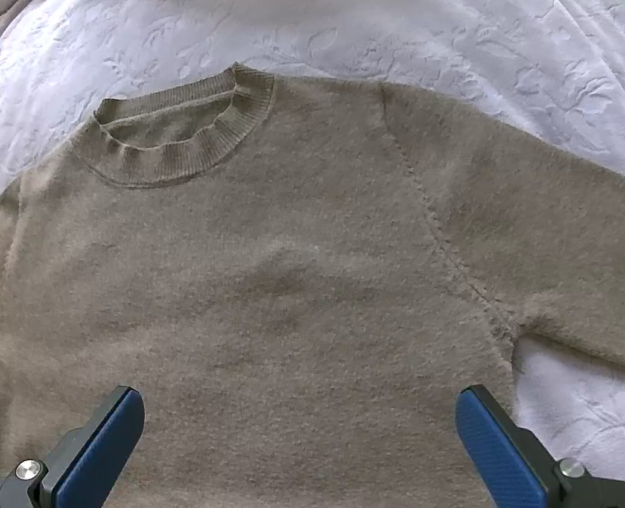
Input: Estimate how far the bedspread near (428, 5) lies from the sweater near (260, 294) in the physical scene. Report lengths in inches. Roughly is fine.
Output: It comes to 11 inches.
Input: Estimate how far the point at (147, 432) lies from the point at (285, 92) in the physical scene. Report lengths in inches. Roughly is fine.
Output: It comes to 10 inches.
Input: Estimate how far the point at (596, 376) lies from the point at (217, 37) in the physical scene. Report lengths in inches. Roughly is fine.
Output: It comes to 15 inches.
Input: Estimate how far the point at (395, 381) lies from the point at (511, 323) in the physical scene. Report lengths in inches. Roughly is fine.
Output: It comes to 3 inches.
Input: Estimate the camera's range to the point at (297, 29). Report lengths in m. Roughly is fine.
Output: About 0.28 meters from the camera.
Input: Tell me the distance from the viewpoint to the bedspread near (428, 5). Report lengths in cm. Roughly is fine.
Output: 27 centimeters.
